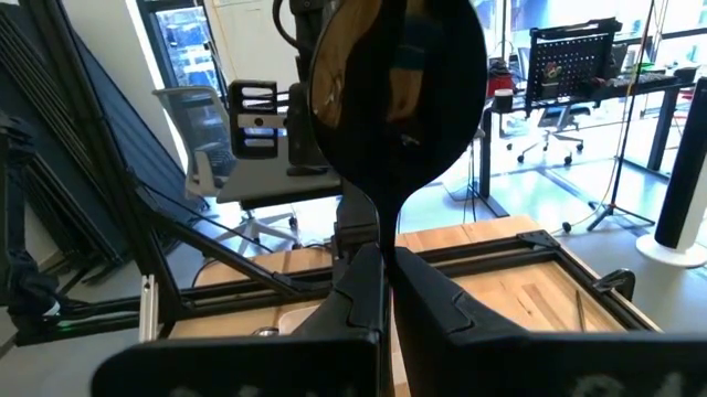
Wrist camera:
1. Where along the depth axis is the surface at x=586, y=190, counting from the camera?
106.9 in
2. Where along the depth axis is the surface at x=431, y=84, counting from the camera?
3.6 in
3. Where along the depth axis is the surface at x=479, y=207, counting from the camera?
105.4 in
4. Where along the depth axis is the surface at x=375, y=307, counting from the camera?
2.6 in
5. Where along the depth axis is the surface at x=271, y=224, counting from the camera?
104.7 in
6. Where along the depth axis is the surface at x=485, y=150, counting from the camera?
105.7 in
